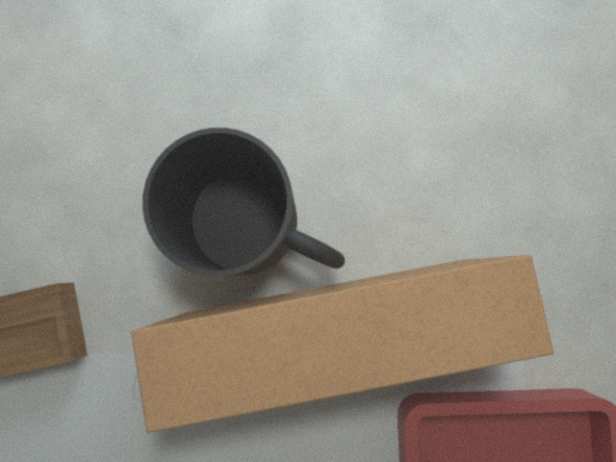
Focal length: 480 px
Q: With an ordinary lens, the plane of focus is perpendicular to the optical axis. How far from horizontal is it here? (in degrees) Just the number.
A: 5
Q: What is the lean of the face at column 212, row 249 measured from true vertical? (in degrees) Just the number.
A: 90
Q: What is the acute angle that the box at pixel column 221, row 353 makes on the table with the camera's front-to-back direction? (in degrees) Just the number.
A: 81
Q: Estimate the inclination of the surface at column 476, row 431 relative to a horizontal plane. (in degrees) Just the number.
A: 0
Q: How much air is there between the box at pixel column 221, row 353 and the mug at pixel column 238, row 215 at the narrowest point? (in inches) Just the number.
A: 0.4
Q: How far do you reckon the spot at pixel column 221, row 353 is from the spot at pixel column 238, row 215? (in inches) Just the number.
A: 5.1
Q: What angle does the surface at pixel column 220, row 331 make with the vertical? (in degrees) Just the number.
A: 90
